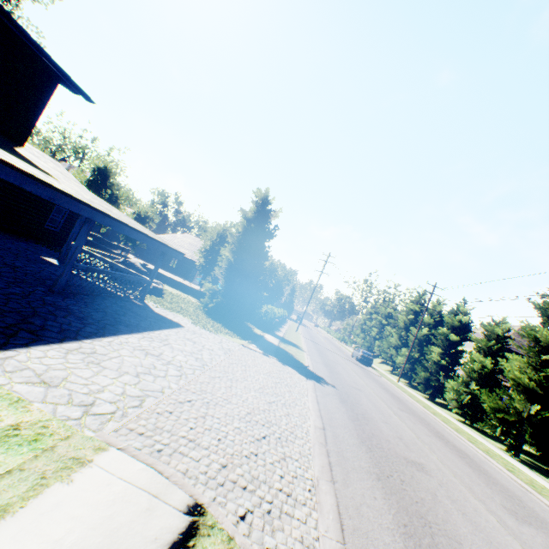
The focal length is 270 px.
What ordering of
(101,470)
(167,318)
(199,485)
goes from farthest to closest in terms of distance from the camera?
(167,318) → (199,485) → (101,470)

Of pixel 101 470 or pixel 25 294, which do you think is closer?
pixel 101 470

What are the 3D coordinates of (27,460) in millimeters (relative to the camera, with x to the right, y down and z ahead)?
(-2581, 1944, 2873)

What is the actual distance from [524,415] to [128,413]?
68.8 feet

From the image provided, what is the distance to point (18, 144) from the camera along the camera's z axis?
32.9 ft

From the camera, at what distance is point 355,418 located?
31.7 feet

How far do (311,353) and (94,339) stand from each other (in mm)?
18121

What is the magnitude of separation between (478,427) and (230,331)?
22157 mm

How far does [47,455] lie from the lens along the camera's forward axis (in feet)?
9.84

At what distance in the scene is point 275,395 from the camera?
8.07 metres

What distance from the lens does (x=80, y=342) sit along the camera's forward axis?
610cm

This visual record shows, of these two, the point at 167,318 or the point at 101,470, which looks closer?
the point at 101,470

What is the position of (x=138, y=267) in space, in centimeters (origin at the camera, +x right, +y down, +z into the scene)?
(-802, -43, 1619)

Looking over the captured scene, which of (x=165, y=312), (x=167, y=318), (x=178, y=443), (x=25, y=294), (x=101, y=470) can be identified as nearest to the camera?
(x=101, y=470)

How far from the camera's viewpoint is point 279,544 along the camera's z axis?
10.5 feet

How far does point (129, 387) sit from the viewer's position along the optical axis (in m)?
5.18

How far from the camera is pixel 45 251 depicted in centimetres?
1493

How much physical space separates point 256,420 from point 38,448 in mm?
3843

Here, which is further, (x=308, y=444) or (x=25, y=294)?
(x=25, y=294)

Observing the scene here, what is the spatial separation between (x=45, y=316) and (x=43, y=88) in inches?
353

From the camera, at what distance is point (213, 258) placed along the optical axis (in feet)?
87.4

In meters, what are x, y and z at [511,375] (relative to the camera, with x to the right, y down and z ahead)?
(14.95, 6.35, 17.30)

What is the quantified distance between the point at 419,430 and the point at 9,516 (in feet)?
46.2
